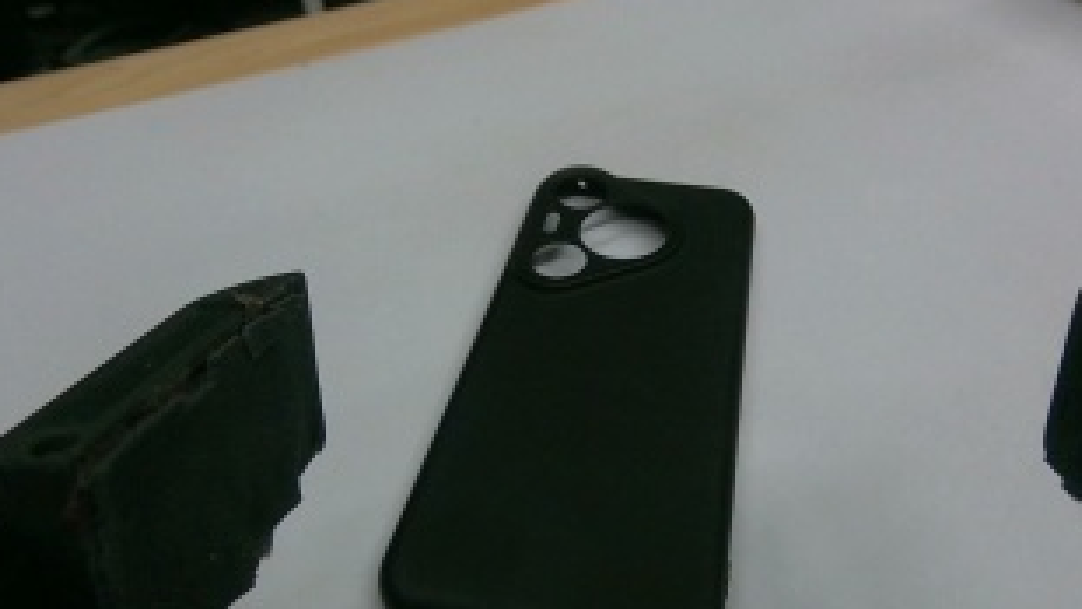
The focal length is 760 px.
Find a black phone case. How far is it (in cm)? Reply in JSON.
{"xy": [565, 530], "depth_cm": 17.6}
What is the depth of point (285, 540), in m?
0.185
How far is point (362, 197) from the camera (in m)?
0.283
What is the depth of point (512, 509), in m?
0.179
